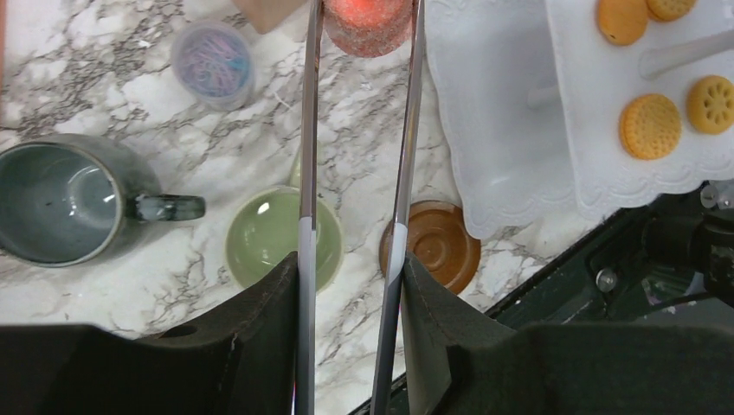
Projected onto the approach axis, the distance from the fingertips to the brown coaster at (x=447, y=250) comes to 13.9 centimeters.
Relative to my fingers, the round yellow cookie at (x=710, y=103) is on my right.
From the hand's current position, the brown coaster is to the right.
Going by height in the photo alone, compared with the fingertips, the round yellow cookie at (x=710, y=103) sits higher.
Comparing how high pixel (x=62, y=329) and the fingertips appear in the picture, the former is lower.
